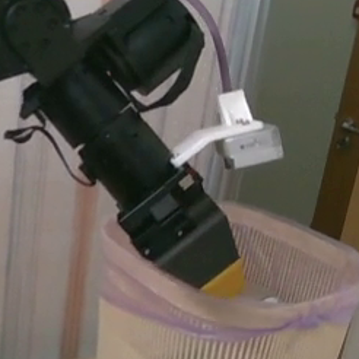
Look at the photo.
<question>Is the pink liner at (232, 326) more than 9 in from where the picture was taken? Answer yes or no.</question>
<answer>yes</answer>
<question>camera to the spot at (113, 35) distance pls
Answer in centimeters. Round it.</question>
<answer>40 cm</answer>
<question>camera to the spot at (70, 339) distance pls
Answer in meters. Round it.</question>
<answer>0.96 m</answer>
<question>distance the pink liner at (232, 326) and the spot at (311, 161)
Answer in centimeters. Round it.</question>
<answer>207 cm</answer>
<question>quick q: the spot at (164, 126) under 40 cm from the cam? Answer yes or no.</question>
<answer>no</answer>
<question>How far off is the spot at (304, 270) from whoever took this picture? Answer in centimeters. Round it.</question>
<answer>72 cm</answer>
